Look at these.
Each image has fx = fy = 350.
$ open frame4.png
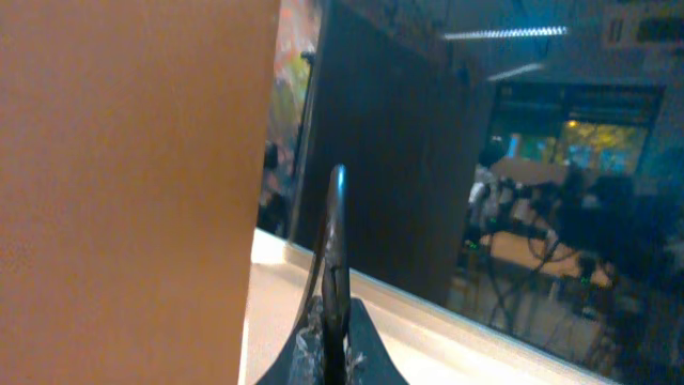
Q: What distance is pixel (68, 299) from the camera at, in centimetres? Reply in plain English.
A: Pixel (68, 299) sits 33.2 cm from the camera.
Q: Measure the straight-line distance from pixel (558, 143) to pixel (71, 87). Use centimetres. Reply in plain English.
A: As the crow flies, pixel (558, 143) to pixel (71, 87) is 45.6 cm.
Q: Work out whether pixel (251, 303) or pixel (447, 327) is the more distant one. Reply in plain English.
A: Of pixel (251, 303) and pixel (447, 327), the camera is farther from pixel (251, 303).
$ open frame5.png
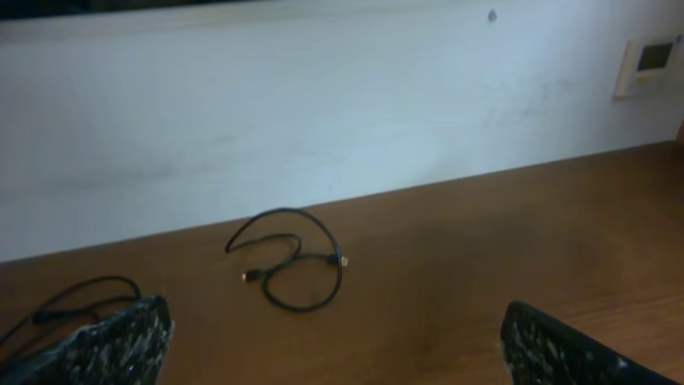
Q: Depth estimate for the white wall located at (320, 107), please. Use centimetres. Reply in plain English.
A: The depth of the white wall located at (320, 107) is 65.1 cm.
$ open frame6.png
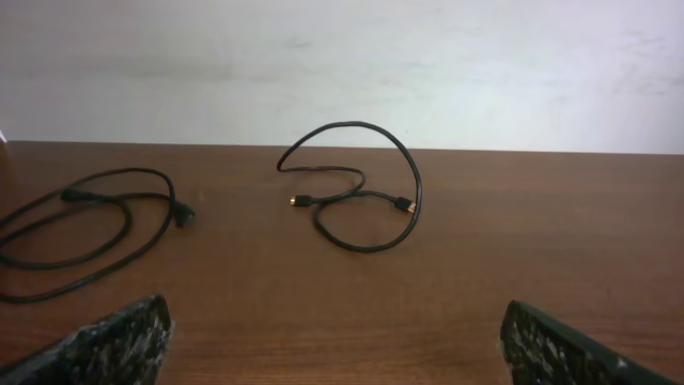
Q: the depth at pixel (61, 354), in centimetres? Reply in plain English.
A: The z-distance from the camera to pixel (61, 354) is 6.1 cm.
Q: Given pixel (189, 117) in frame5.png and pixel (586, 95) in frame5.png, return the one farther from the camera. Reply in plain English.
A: Of pixel (189, 117) in frame5.png and pixel (586, 95) in frame5.png, the more remote from the camera is pixel (586, 95) in frame5.png.
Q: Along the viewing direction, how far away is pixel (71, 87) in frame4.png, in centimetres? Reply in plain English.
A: Relative to the camera, pixel (71, 87) in frame4.png sits at a depth of 31.0 cm.
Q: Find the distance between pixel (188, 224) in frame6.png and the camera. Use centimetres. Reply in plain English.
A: The z-distance from the camera to pixel (188, 224) in frame6.png is 41.0 cm.
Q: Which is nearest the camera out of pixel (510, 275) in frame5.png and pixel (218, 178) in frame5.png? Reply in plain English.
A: In the depth comparison of pixel (510, 275) in frame5.png and pixel (218, 178) in frame5.png, the closer one is pixel (510, 275) in frame5.png.
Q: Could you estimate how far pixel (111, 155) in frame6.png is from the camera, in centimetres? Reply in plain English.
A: Pixel (111, 155) in frame6.png has a depth from the camera of 56.2 cm.
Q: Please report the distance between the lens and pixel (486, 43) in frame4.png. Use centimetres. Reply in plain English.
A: The camera is separated from pixel (486, 43) in frame4.png by 38.0 cm.
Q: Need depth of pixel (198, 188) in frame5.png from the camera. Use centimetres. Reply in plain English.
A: By my estimate, pixel (198, 188) in frame5.png is 66.3 cm from the camera.
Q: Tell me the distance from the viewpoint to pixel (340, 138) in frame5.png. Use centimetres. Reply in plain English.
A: The estimated depth of pixel (340, 138) in frame5.png from the camera is 68.7 cm.
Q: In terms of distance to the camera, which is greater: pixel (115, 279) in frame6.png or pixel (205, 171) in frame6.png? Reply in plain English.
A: Of pixel (115, 279) in frame6.png and pixel (205, 171) in frame6.png, the one sitting further away is pixel (205, 171) in frame6.png.
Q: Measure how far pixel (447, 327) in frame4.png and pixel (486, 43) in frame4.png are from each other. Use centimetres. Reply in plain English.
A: Taking depth into account, pixel (447, 327) in frame4.png and pixel (486, 43) in frame4.png are 31.0 cm apart.
